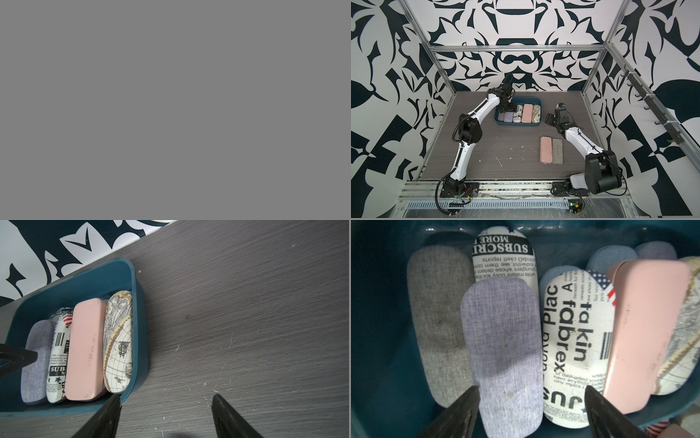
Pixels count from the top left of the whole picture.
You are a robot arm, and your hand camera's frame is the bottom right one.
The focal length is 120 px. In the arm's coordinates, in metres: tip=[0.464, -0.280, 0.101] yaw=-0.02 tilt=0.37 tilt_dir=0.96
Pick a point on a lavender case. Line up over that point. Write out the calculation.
Lavender case: pixel (502, 342)
Where the gripper would land: (526, 387)
Error right in the image ~ -0.019 m
Error up in the image ~ 0.039 m
Image right, in the arm's axes = (cos(yaw), sin(yaw)) = (cos(-0.02), sin(-0.02)) = (1.000, -0.020)
Image up, in the arm's axes = (-sin(yaw), cos(yaw)) = (0.020, 1.000)
Move = error right * image right + error up * image up = -0.019 * (1.000, -0.020) + 0.039 * (0.020, 1.000) = (-0.018, 0.039) m
Target = tip + move = (0.464, -0.280) + (-0.018, 0.039) = (0.446, -0.241) m
Length of the move = sqrt((-0.018)**2 + 0.039**2) = 0.043 m
Lined up before the move (within 0.02 m)? 0.043 >= 0.02, so no
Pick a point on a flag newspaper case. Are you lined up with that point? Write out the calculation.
Flag newspaper case: pixel (575, 333)
Where the gripper would land: (526, 387)
Error right in the image ~ 0.039 m
Error up in the image ~ 0.043 m
Image right, in the arm's axes = (cos(yaw), sin(yaw)) = (cos(-0.02), sin(-0.02)) = (1.000, -0.020)
Image up, in the arm's axes = (-sin(yaw), cos(yaw)) = (0.020, 1.000)
Move = error right * image right + error up * image up = 0.039 * (1.000, -0.020) + 0.043 * (0.020, 1.000) = (0.040, 0.042) m
Target = tip + move = (0.464, -0.280) + (0.040, 0.042) = (0.504, -0.238) m
Length of the move = sqrt(0.040**2 + 0.042**2) = 0.058 m
Lined up (within 0.02 m)? 0.058 >= 0.02, so no
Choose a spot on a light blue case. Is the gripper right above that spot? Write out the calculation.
Light blue case: pixel (611, 257)
Where the gripper would land: (526, 387)
Error right in the image ~ 0.094 m
Error up in the image ~ 0.108 m
Image right, in the arm's axes = (cos(yaw), sin(yaw)) = (cos(-0.02), sin(-0.02)) = (1.000, -0.020)
Image up, in the arm's axes = (-sin(yaw), cos(yaw)) = (0.020, 1.000)
Move = error right * image right + error up * image up = 0.094 * (1.000, -0.020) + 0.108 * (0.020, 1.000) = (0.096, 0.106) m
Target = tip + move = (0.464, -0.280) + (0.096, 0.106) = (0.560, -0.174) m
Length of the move = sqrt(0.096**2 + 0.106**2) = 0.143 m
Lined up (within 0.02 m)? 0.143 >= 0.02, so no
